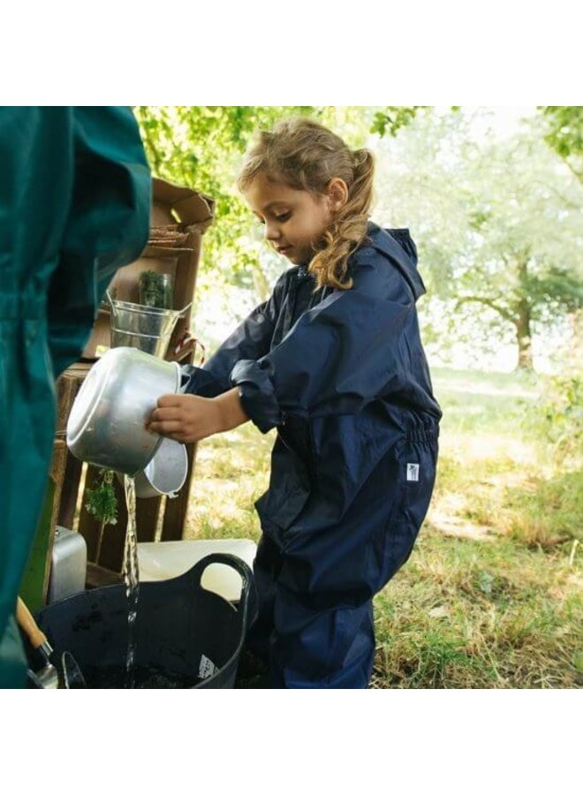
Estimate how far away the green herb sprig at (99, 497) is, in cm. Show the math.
Edges: (103, 469), (103, 524)
Real span ≈ 18.2 cm
Span in the image = 524 - 469 = 55 px
Focal length ≈ 680 px
Distance from the camera = focal length * real span / span in the image = 680 * 18.2 / 55 = 225.0 cm
